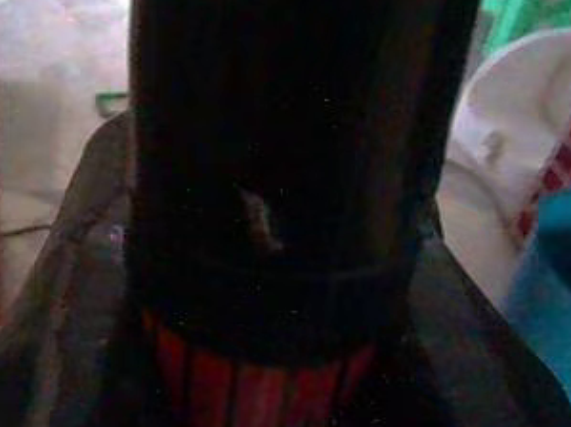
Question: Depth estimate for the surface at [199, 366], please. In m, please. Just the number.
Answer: 0.064

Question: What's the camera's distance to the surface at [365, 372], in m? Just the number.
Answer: 0.068

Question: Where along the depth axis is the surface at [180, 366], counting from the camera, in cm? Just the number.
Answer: 6.5

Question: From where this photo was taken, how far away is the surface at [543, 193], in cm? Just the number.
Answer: 129.1

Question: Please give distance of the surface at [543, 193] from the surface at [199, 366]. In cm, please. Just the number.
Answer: 129.3

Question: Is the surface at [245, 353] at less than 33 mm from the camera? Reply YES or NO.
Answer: NO

